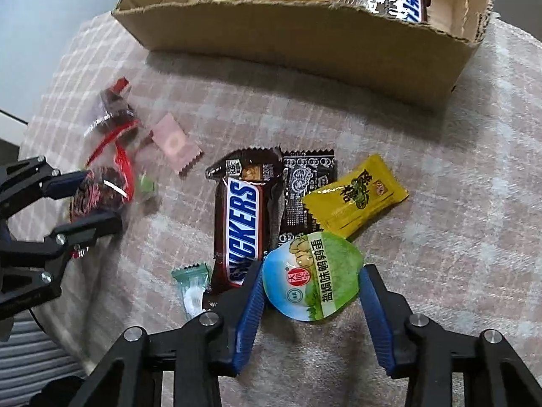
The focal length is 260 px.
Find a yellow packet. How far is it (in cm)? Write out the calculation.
Pixel: (345, 204)
Endpoints: (341, 177), (369, 219)
Span in the image = √((369 - 341)² + (219 - 177)²) = 50 px
True span ≈ 2.4 cm
Depth = focal length × true span / span in the image = 260 × 2.4 / 50 = 12.5 cm
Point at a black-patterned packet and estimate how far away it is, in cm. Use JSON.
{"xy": [307, 170], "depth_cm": 13.2}
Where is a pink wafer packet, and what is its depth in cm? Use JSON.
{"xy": [169, 137], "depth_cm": 15.4}
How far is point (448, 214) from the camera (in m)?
0.126
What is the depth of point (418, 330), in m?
0.070
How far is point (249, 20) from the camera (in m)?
0.105
